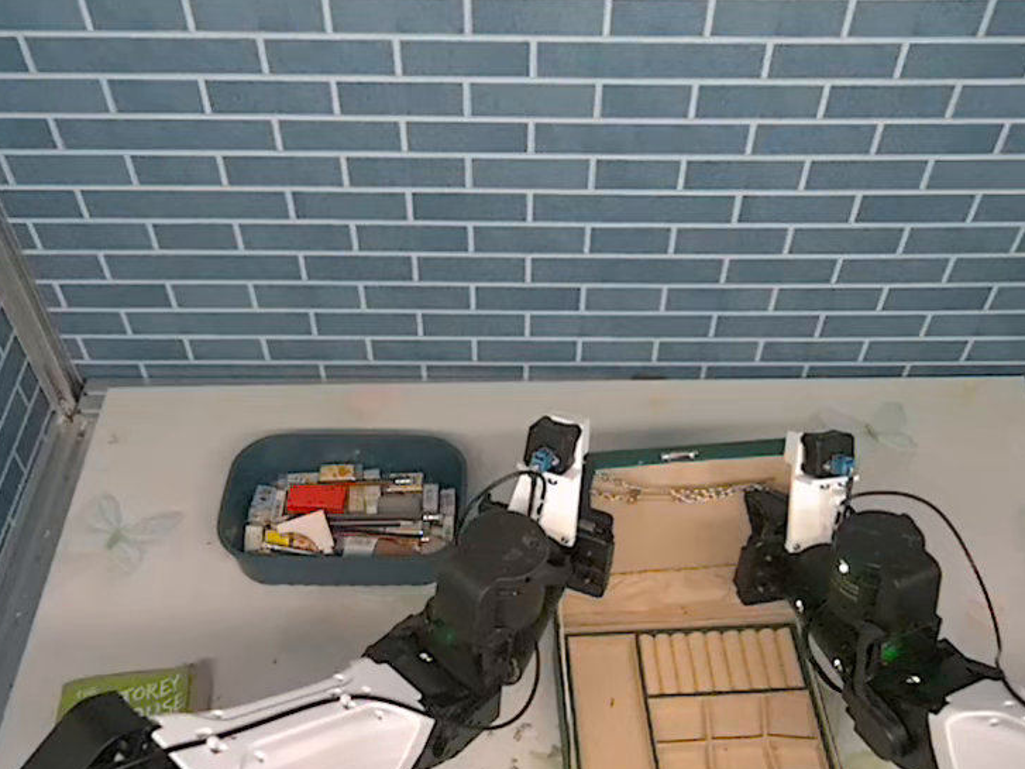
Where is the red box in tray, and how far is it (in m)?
(301, 497), 1.110 m
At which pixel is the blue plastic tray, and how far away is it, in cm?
(333, 507), 109.2 cm
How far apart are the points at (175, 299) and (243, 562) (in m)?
0.34
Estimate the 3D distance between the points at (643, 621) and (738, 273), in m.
0.41
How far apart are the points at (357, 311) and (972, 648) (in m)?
0.75
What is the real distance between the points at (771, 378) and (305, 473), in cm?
57.5
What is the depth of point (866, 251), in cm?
113.2
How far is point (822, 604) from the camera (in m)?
0.75
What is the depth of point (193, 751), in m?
0.49
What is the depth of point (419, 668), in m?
0.66
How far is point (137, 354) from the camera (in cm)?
124.8
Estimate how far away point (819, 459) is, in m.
0.74
